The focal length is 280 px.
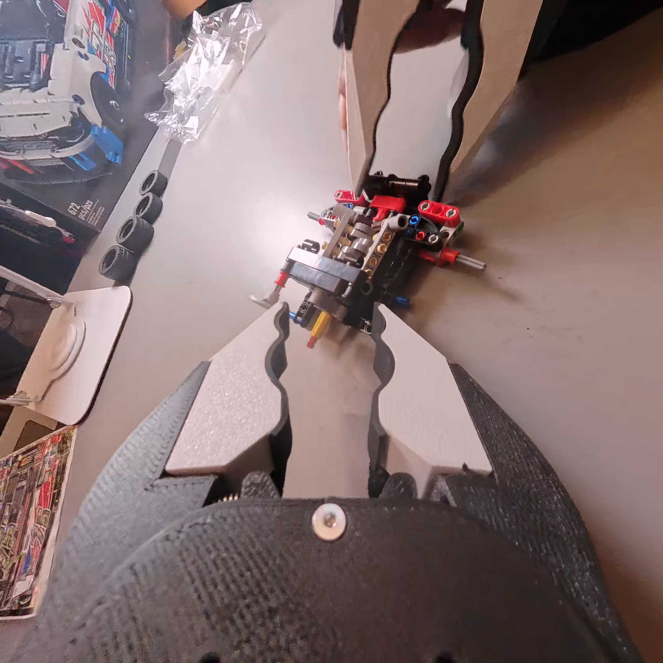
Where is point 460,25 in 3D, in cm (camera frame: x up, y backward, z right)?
(17.3, -15.8, 7.3)

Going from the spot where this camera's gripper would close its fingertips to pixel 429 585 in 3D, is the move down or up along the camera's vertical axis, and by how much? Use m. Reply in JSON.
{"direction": "down", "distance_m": 0.054}

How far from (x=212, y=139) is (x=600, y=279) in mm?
442

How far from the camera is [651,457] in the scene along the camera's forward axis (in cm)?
10.6

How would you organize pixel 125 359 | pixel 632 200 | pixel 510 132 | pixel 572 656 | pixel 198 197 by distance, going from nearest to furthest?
pixel 572 656
pixel 632 200
pixel 510 132
pixel 125 359
pixel 198 197

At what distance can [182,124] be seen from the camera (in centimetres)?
41.2

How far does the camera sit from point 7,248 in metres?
0.922

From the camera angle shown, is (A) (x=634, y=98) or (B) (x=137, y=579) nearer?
(B) (x=137, y=579)

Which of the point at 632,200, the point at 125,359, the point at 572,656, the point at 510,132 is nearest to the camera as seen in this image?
the point at 572,656

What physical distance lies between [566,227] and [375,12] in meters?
0.135

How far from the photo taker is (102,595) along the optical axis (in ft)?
0.138

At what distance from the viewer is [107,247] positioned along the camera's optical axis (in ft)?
1.403

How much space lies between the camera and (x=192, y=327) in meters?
0.265

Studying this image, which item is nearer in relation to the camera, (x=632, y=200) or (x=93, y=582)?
(x=93, y=582)

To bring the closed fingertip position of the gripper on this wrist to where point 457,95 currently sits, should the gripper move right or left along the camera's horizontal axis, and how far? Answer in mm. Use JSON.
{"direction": "right", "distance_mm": 75}

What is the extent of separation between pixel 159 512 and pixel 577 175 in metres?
0.226

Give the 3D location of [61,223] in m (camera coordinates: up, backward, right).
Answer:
(0.167, -0.432, -0.420)

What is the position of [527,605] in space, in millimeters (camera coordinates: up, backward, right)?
(-41, -41, 29)

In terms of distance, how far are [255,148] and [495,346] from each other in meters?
0.324

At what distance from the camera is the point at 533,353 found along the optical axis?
134 millimetres

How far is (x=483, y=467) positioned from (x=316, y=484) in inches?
4.87

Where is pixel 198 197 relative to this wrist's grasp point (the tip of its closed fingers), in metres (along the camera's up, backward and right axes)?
(0.150, -0.189, -0.163)

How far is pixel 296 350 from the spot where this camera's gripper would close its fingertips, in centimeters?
6.1

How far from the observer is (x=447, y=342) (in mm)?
154

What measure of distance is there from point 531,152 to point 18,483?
1.903 ft

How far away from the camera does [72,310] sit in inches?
15.34

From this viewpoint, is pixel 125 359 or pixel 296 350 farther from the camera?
pixel 125 359
